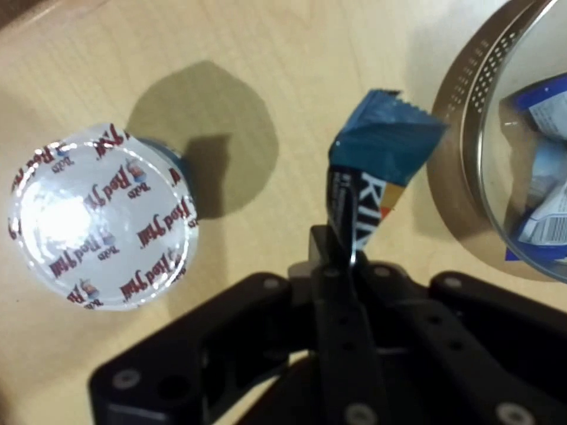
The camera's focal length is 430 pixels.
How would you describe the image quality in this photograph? Slightly blurry, with bright glare
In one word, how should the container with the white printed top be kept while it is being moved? Upright
Need depth of the point at (390,396) from the camera. 8.4 cm
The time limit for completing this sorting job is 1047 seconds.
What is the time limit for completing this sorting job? The time limit is 1047 seconds.
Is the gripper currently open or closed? The gripper is closed on a wrapper.
Distance of the foil-topped yoghurt @ (106,221) from the lens? 21.6 cm
